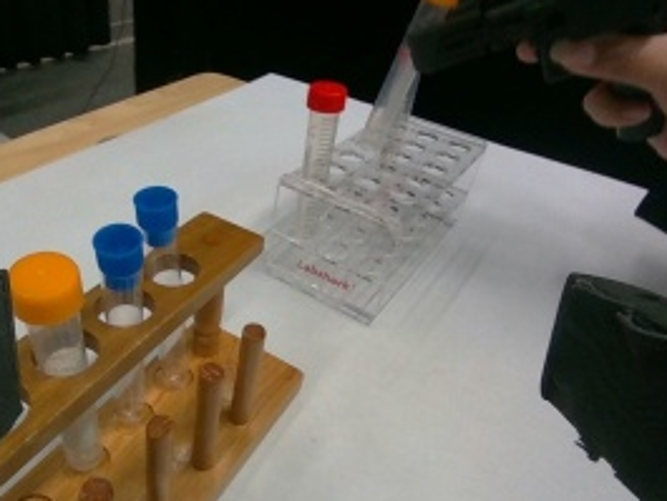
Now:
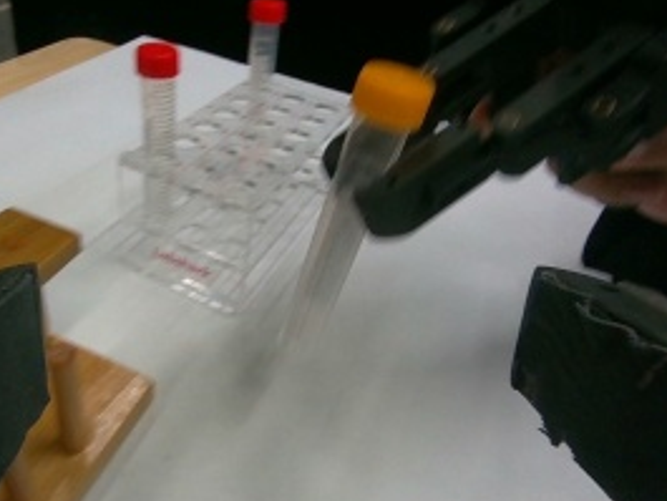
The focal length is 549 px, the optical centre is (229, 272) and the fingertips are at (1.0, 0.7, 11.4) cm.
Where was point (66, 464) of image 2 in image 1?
[235, 431]
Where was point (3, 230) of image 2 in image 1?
[202, 229]
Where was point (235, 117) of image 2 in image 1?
[375, 149]
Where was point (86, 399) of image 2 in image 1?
[257, 376]
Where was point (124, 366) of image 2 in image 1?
[276, 357]
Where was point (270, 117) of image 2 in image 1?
[407, 151]
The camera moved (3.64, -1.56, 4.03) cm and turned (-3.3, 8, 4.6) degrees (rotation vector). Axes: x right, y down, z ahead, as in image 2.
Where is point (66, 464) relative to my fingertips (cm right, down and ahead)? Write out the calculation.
Match in image 1: (235, 431)
Lens distortion: small
With the camera's turn undone = (235, 431) rotated by (3.3, -8, -4.6) degrees = (170, 400)
Parallax in x = 170 - 66 = 104 px
Pixels from centre = 170 - 229 = -59 px
Depth = (focal length · move right - pixels from centre · move ahead) / parallax = (549 · 3.64 - (-59) · 4.03) / 104 = (1998.36 - (-237.77)) / 104 = 2236.13 / 104 = 21.5 cm
Right of the camera = (x - centre x) · depth / focal length = (66 - 229) · 21.5 / 549 = -6.4 cm
Down from the camera = (y - centre y) · depth / focal length = (464 - 272) · 21.5 / 549 = 7.5 cm
Offset = (right, down, depth) - fingertips = (-6.4, 7.5, 21.5) - (1.0, 0.7, 11.4) = (-7.4, 6.8, 10.1) cm
Would closing now pinch that exact spot? no
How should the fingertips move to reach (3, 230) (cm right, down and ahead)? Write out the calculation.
Match in image 1: (202, 229)
Lens distortion: small
With the camera's turn undone = (202, 229) rotated by (3.3, -8, -4.6) degrees = (119, 201)
Parallax in x = 119 - 3 = 116 px
Pixels from centre = 119 - 229 = -110 px
Depth = (focal length · move right - pixels from centre · move ahead) / parallax = (549 · 3.64 - (-110) · 4.03) / 116 = (1998.36 - (-443.3)) / 116 = 2441.66 / 116 = 21.0 cm
Right of the camera = (x - centre x) · depth / focal length = (3 - 229) · 21.0 / 549 = -8.6 cm
Down from the camera = (y - centre y) · depth / focal length = (230 - 272) · 21.0 / 549 = -1.6 cm
Offset = (right, down, depth) - fingertips = (-8.6, -1.6, 21.0) - (1.0, 0.7, 11.4) = (-9.6, -2.3, 9.6) cm
Would closing now pinch that exact spot? no
